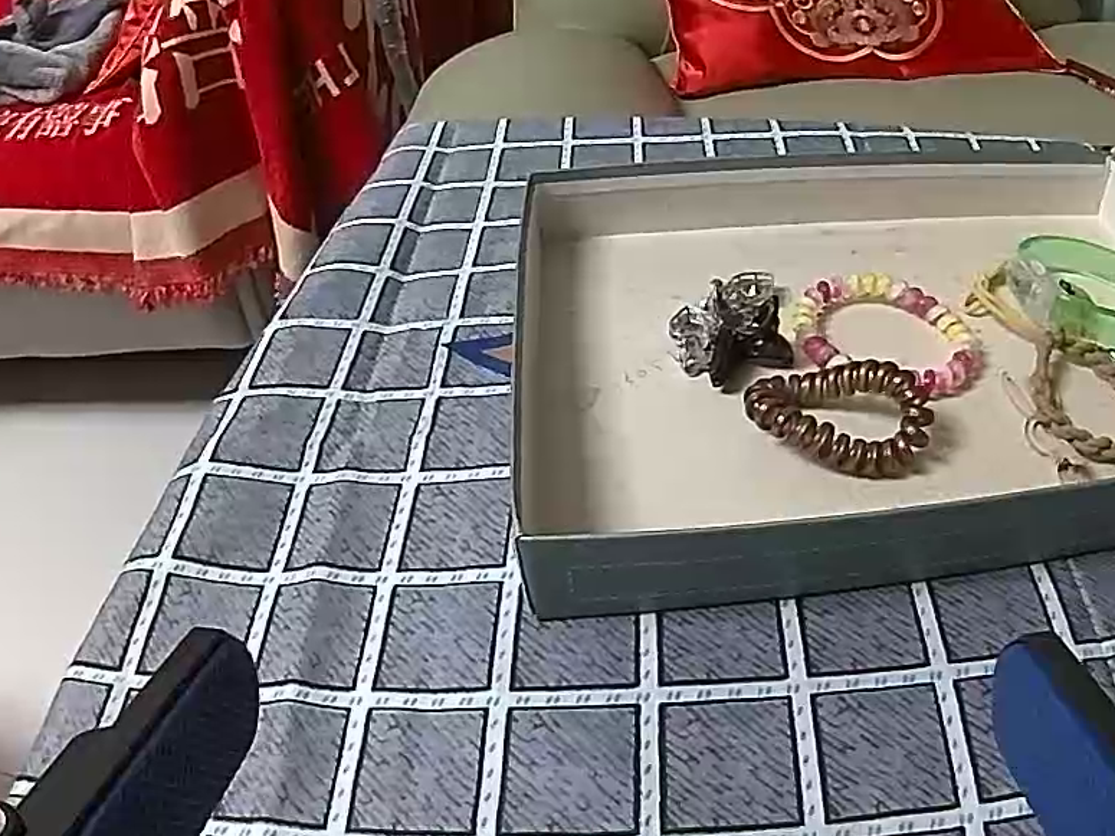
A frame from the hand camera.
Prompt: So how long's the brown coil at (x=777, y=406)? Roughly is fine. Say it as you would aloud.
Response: six centimetres

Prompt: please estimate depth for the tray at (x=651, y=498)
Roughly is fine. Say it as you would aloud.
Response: twenty-seven centimetres

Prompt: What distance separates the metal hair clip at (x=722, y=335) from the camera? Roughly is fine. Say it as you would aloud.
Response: thirty-one centimetres

